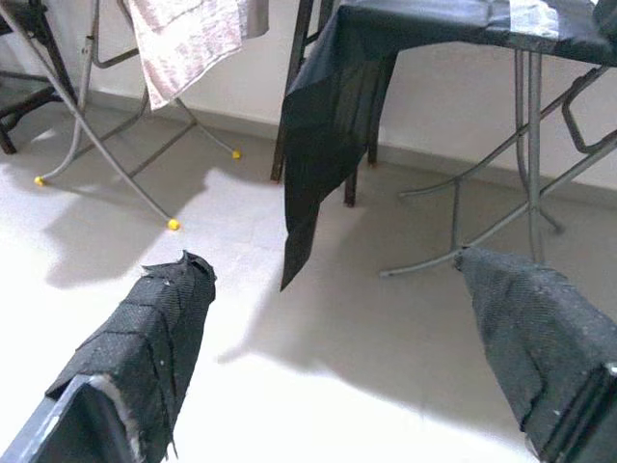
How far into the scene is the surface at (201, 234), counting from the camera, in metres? 1.244
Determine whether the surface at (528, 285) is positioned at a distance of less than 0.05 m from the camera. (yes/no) no
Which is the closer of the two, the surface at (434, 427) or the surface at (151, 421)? surface at (151, 421)
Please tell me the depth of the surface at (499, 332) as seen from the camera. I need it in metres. 0.083
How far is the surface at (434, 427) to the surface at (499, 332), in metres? 0.883
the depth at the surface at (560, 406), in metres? 0.065
